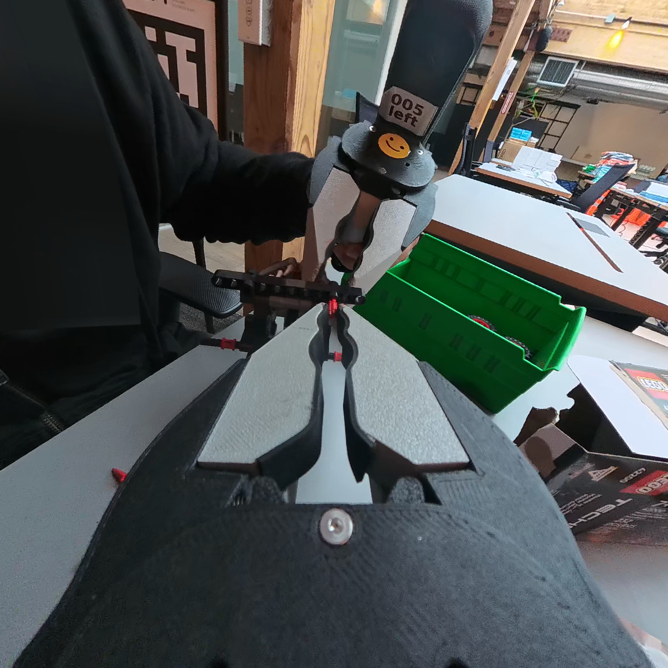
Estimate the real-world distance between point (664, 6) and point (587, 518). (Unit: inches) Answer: 312.8 in
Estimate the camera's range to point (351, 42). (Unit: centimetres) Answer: 349.1 cm
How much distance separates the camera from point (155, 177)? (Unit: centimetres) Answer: 30.7 cm
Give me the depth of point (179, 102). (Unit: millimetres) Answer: 314 mm
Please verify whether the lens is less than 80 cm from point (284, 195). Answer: yes
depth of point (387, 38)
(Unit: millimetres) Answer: 3607 mm
